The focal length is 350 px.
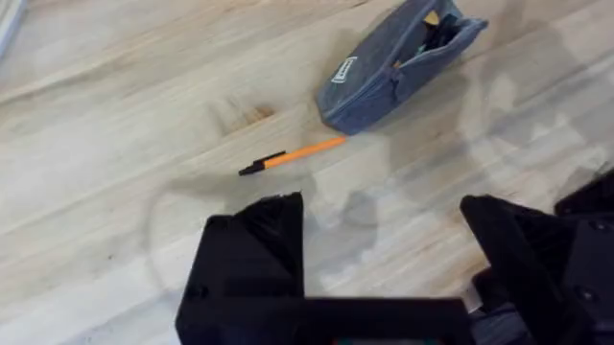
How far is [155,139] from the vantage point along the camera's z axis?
42.0cm

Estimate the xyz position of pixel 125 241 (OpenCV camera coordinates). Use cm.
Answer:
(-20.8, 7.7, 40.6)

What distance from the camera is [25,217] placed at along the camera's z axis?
0.389 meters

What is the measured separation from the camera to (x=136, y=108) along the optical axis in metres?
0.419

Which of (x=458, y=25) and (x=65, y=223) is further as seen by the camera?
(x=458, y=25)

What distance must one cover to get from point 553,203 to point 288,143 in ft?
1.323

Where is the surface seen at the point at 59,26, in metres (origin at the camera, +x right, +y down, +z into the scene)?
(-0.288, -0.176, 0.410)

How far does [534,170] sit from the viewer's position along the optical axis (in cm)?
51.5

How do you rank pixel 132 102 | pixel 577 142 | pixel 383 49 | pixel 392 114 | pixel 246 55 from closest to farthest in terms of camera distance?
pixel 383 49 < pixel 132 102 < pixel 246 55 < pixel 392 114 < pixel 577 142

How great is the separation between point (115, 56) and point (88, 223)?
201 mm

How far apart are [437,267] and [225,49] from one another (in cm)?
40.3

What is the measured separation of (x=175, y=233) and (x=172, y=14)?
0.270m

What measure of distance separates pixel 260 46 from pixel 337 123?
14.4 cm

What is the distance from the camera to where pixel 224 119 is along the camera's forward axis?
437 millimetres

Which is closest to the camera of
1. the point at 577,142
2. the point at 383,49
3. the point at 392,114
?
the point at 383,49

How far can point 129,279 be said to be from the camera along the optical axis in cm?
40.4

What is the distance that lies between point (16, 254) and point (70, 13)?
283 mm

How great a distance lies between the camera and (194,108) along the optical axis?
1.415 feet

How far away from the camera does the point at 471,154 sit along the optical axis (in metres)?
0.498

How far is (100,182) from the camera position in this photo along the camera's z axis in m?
0.406

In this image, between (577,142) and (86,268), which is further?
(577,142)

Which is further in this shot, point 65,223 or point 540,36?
point 540,36

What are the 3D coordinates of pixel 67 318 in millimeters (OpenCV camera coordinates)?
(-264, 159, 389)
